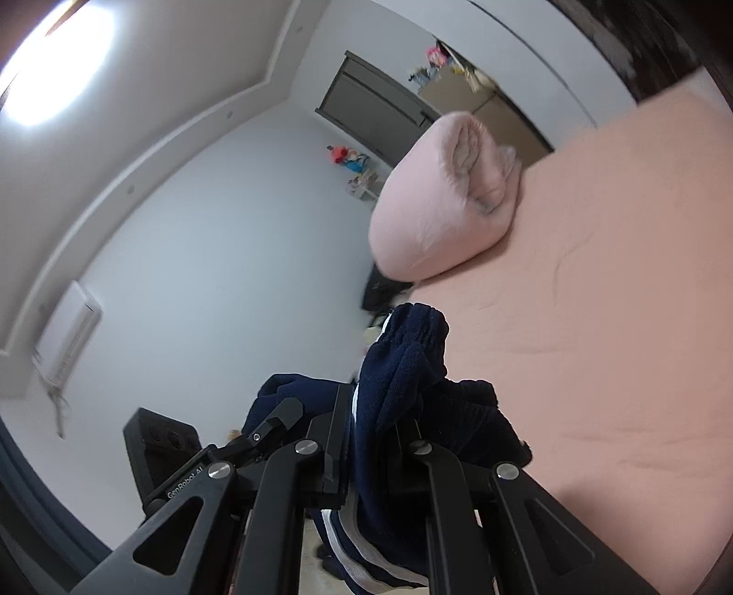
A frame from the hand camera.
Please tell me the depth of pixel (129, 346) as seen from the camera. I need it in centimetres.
142 centimeters

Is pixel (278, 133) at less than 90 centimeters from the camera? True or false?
False

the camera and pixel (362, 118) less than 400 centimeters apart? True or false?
True

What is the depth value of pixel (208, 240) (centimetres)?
179 centimeters

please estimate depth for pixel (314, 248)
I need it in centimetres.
210 centimeters

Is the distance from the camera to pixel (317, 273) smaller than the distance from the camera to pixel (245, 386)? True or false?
False

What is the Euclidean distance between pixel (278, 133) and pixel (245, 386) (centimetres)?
226 centimeters

